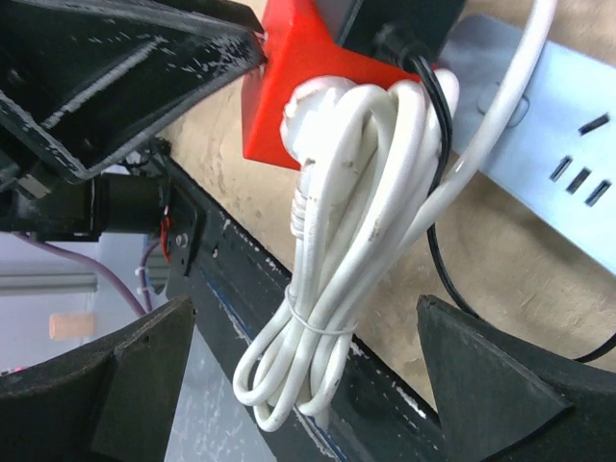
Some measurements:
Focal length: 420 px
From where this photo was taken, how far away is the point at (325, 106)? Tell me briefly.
It's 5.4 inches away.
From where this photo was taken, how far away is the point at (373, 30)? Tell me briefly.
It's 4.4 inches away.
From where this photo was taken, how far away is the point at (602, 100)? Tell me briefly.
It's 4.8 inches away.
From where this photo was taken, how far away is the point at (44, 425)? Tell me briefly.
It's 2.6 inches away.
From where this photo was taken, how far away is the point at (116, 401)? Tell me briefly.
It's 3.5 inches away.
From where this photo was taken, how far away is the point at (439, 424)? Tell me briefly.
It's 7.3 inches away.
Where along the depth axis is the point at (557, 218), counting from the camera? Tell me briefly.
The depth is 5.2 inches.
